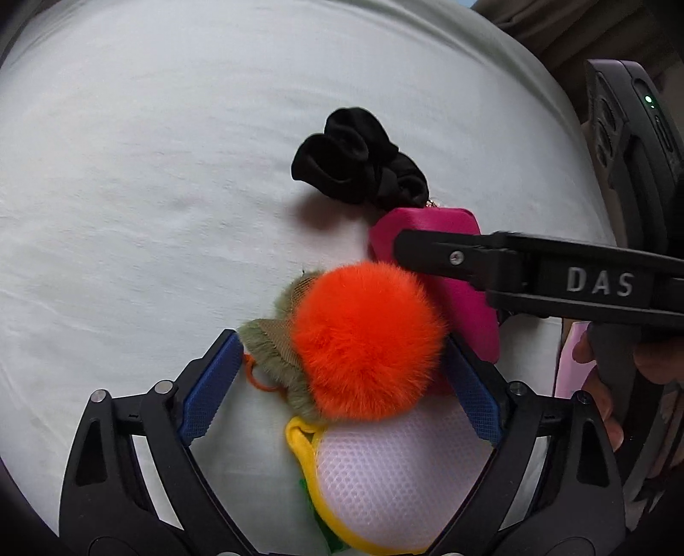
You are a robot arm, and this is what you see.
**Question:** So which is further, point (150,446) or point (233,479)?
A) point (150,446)
B) point (233,479)
**Answer:** B)

**Question:** Where along the depth axis is point (439,134), counting from the camera?
A) 18.1 cm
B) 9.4 cm
**Answer:** A)

**Question:** Give me the direct distance from point (439,134) to point (150,446).
A) 15.0 cm
B) 24.8 cm
C) 5.5 cm
D) 9.1 cm
**Answer:** B)

